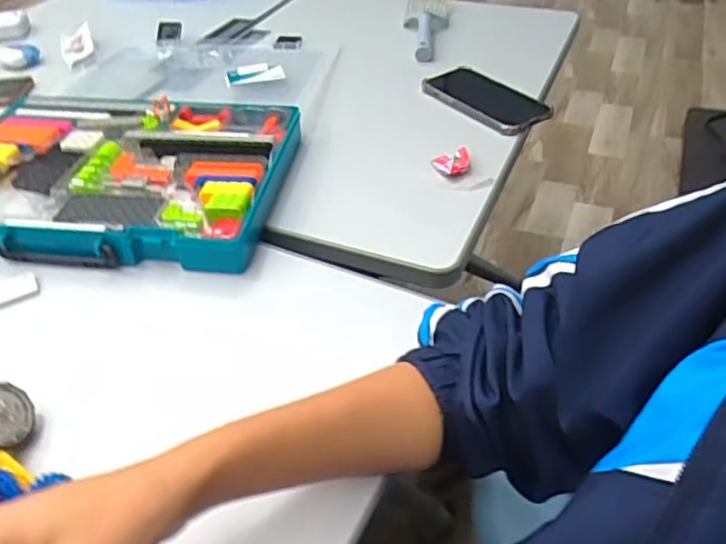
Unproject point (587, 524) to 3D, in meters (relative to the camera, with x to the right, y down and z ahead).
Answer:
(0.094, 0.106, 0.269)

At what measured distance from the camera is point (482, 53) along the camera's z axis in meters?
1.049

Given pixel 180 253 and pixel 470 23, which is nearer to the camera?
pixel 180 253

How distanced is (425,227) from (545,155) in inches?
50.16

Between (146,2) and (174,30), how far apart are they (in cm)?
28.0

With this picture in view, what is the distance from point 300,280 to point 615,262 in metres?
0.307

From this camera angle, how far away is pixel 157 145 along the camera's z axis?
66.9cm

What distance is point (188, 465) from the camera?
12.58 inches

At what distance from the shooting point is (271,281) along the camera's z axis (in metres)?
0.565

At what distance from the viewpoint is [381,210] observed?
67.7 cm

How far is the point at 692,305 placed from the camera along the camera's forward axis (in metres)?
0.278

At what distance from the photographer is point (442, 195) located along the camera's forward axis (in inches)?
26.13

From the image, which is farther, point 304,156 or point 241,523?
point 304,156

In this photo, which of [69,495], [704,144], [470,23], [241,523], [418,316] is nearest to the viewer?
[69,495]

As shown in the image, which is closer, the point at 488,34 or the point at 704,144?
the point at 488,34

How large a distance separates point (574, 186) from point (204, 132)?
128.8cm

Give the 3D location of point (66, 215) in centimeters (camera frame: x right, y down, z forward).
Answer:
(-28.6, -5.5, 59.3)

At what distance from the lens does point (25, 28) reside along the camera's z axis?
41.46 inches

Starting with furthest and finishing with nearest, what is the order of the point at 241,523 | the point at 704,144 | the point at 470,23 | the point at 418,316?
the point at 704,144
the point at 470,23
the point at 418,316
the point at 241,523

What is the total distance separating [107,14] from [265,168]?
80.0 cm

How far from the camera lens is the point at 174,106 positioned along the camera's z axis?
720mm

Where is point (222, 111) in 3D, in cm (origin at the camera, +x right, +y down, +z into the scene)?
(-16.4, -18.7, 72.4)

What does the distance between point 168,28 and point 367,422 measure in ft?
2.564
